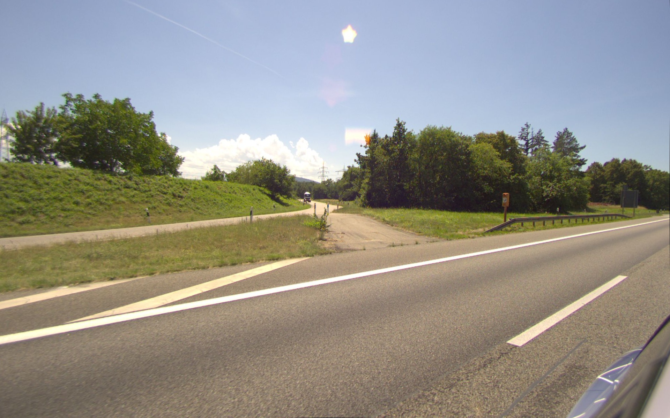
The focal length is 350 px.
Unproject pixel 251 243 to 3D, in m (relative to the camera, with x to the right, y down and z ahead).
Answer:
(-2.86, 1.34, 12.46)

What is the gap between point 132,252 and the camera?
10034 mm

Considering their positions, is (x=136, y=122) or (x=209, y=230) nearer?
(x=209, y=230)

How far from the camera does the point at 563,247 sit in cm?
1230

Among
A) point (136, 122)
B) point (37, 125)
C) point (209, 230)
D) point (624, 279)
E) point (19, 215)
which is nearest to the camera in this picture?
point (624, 279)

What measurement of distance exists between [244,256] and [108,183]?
75.3ft

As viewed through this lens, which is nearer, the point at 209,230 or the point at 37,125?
the point at 209,230

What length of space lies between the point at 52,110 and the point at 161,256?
2536 cm

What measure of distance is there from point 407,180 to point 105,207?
3173cm

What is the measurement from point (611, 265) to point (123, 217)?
25.8 metres

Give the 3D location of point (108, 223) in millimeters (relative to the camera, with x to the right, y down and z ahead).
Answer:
(-13857, 1124, 21594)

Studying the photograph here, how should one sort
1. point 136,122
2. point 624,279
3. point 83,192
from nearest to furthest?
point 624,279
point 83,192
point 136,122

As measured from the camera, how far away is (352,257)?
31.8ft

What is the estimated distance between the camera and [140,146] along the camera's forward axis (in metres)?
31.1

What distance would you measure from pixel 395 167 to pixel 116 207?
3020 cm

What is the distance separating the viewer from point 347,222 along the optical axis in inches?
847

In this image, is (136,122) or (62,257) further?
(136,122)

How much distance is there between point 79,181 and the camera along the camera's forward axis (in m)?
24.5

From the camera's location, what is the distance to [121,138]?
96.6ft

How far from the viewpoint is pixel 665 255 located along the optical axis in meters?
10.3

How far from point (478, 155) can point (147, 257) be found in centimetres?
4381

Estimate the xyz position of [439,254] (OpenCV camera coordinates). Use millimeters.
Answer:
(3313, 1428, 10492)

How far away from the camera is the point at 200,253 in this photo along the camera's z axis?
1059 centimetres
